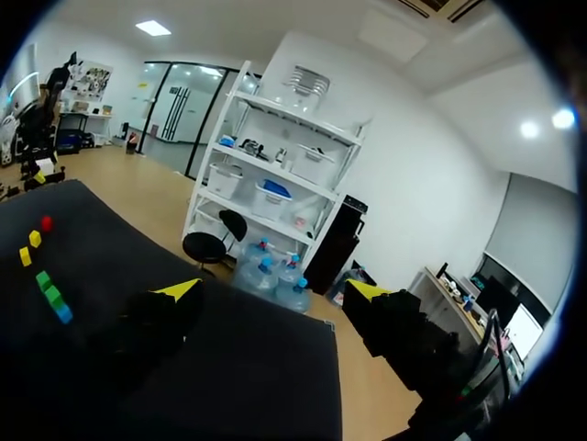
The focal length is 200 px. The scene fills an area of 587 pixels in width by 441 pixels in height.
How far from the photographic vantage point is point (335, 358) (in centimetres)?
37.2

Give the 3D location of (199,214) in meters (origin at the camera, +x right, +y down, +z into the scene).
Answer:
(-0.719, 0.012, 1.645)

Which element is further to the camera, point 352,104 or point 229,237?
point 352,104

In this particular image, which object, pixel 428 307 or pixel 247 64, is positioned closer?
pixel 247 64

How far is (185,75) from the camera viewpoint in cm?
288.8

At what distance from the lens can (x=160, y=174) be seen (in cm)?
302.0

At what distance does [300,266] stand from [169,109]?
3935mm

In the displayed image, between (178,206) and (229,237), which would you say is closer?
(229,237)

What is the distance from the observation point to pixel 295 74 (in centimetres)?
128.8

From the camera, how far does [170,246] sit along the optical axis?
1.607m

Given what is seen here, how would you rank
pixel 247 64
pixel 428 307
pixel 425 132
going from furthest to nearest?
pixel 428 307 → pixel 425 132 → pixel 247 64

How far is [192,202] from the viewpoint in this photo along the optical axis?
1.620 m

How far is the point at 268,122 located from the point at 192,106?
2.357m

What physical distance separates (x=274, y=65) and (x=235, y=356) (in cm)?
229.3

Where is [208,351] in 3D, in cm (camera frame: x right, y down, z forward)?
(-13.7, 26.8, 28.7)

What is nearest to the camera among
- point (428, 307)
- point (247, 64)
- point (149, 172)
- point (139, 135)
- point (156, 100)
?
point (247, 64)

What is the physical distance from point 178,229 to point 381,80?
2.722 m

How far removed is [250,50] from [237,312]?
3.652 metres

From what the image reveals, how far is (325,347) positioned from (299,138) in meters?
1.798

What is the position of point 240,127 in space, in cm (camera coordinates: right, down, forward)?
(-40.5, -90.2, 186.8)

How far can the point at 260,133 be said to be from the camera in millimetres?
1872

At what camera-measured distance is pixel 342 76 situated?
61.30 inches

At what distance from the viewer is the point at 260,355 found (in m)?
0.328
